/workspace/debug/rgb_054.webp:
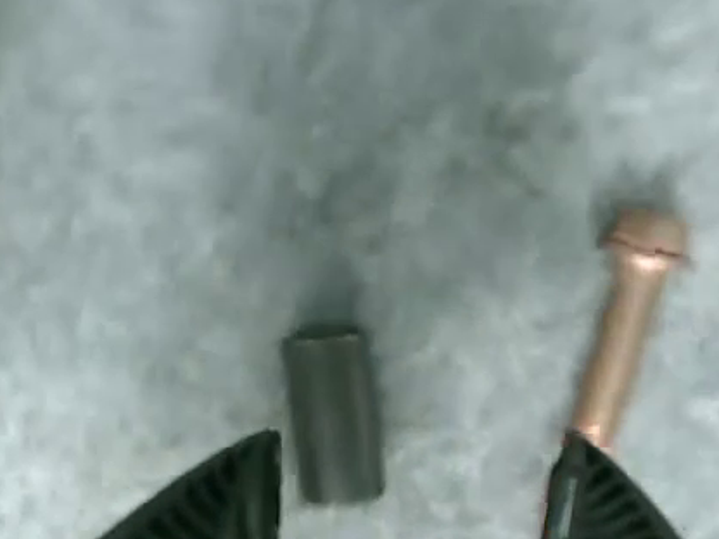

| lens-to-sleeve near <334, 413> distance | 14.7 centimetres |
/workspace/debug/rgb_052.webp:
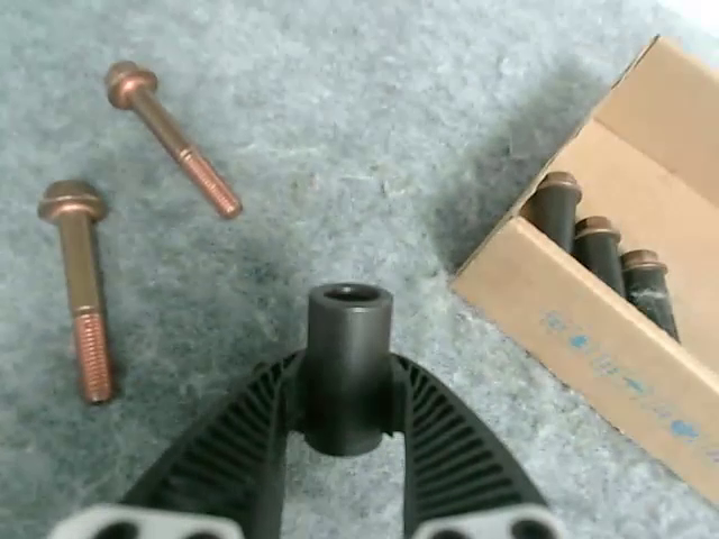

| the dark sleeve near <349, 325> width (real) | 2.3 centimetres |
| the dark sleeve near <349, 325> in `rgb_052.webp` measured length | 4.0 centimetres |
